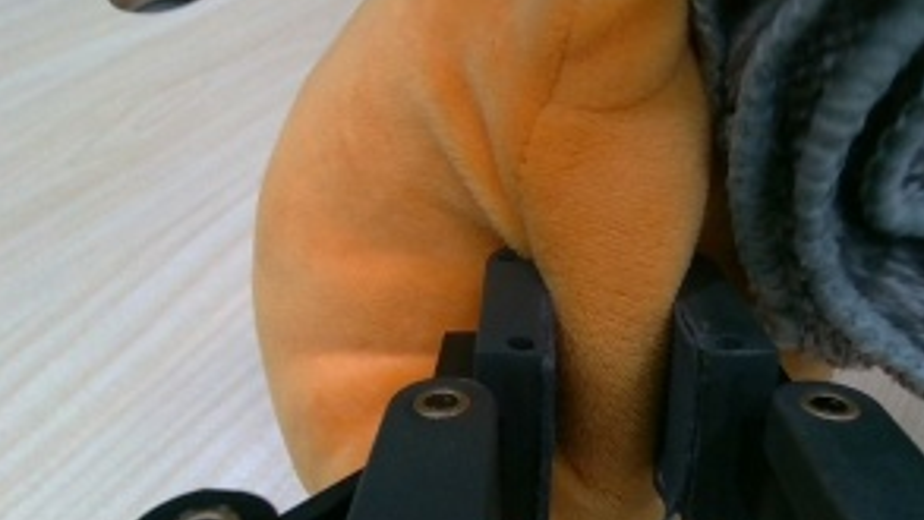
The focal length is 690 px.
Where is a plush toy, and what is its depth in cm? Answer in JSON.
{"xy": [641, 64], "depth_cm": 8.4}
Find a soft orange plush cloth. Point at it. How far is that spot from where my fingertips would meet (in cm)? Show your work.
Where the fingertips would meet: pixel (594, 310), depth: about 11.4 cm
Soft orange plush cloth: pixel (496, 127), depth: about 8.4 cm
Forward = object depth - fingertip depth = 8.4 - 11.4 = -3.0 cm
Right of the fingertips: about -1.4 cm
Down from the fingertips: about -2.4 cm
Total distance = sqrt(forward^2 + right^2 + down^2) = sqrt((-3.0)^2 + (-1.4)^2 + (-2.4)^2) = 4.1 cm
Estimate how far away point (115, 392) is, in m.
0.196
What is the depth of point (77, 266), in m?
0.225
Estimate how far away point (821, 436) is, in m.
0.066
